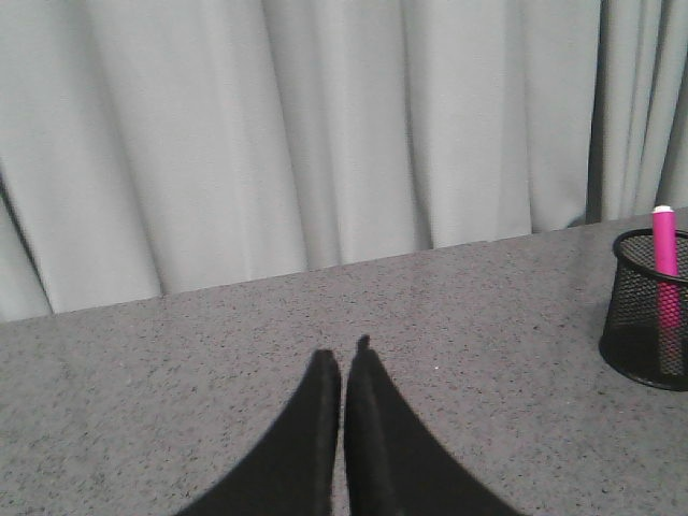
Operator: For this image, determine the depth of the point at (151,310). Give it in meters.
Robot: 0.536
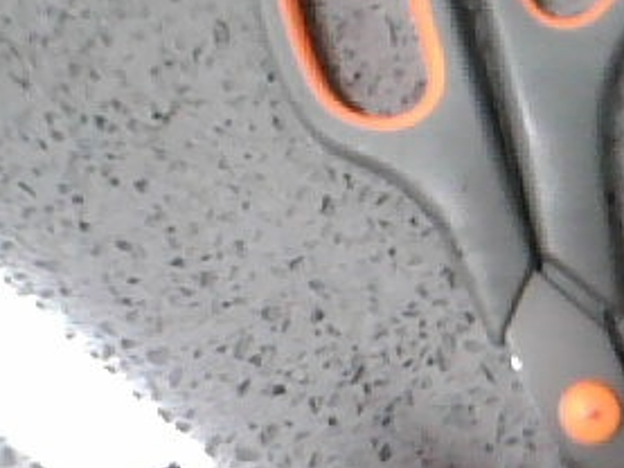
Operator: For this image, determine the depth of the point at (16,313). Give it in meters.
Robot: 0.198
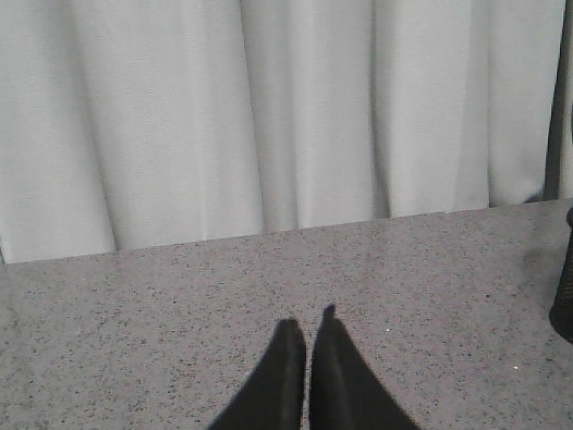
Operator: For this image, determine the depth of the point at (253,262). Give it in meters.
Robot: 0.545
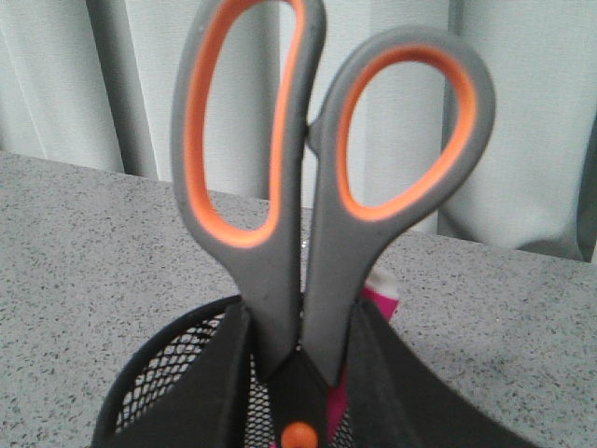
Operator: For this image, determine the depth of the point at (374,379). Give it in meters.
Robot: 0.082
